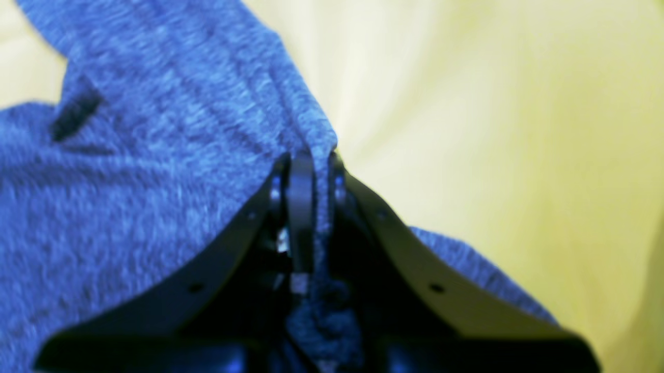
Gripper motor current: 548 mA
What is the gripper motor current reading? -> The gripper motor current is 548 mA.
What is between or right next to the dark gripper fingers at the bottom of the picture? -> blue fabric
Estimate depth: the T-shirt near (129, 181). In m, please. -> about 0.119 m
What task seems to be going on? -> The gripper seems to be grasping or handling a piece of cloth, perhaps to fold or move it.
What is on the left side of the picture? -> It is a piece of heathered blue fabric, possibly a garment.
